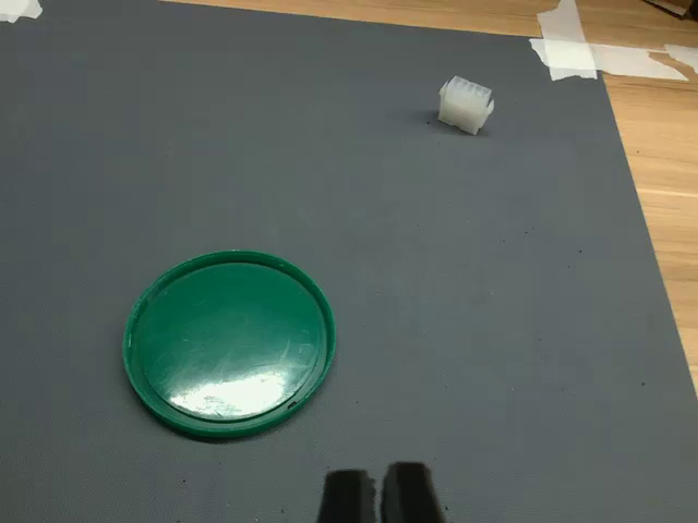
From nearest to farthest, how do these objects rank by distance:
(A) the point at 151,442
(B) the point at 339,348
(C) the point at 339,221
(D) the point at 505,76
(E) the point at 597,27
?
(A) the point at 151,442 → (B) the point at 339,348 → (C) the point at 339,221 → (D) the point at 505,76 → (E) the point at 597,27

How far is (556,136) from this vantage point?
38.5 cm

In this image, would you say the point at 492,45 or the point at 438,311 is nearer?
the point at 438,311

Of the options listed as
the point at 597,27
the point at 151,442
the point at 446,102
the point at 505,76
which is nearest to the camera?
the point at 151,442

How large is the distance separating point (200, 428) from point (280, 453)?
3.2cm

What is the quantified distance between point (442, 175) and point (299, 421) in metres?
0.160

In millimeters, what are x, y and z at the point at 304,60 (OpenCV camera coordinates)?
(-28, -126, 413)

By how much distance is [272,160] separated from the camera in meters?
0.355

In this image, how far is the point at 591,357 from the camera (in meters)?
0.293

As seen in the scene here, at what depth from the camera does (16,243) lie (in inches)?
12.16

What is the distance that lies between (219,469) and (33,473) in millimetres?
67

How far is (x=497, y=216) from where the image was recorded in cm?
34.2

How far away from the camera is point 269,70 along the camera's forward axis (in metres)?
0.404

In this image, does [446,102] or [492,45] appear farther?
[492,45]

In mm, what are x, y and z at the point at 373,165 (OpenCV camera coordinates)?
(12, -53, 359)

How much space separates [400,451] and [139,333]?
4.66 inches

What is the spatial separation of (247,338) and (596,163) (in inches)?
8.68

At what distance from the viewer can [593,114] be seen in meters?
0.400

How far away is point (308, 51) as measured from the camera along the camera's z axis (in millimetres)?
419

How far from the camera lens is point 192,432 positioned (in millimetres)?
254

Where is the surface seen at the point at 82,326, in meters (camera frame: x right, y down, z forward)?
(-0.114, 0.027, 0.284)

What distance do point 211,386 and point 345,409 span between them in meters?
0.055
